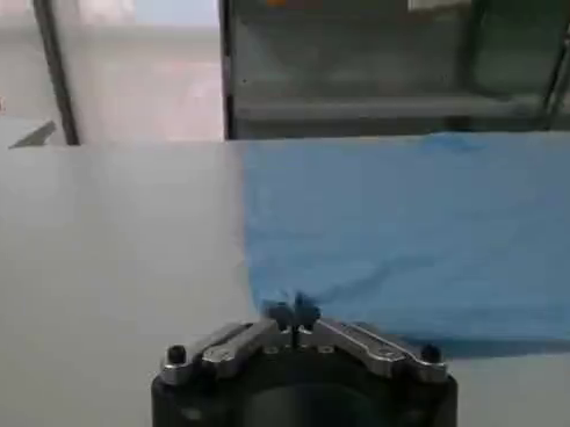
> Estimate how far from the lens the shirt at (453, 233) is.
37.5 cm
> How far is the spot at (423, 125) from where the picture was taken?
162.0 cm
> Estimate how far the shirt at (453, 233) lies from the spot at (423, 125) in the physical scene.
136.5 cm
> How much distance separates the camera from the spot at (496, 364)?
23.6 cm
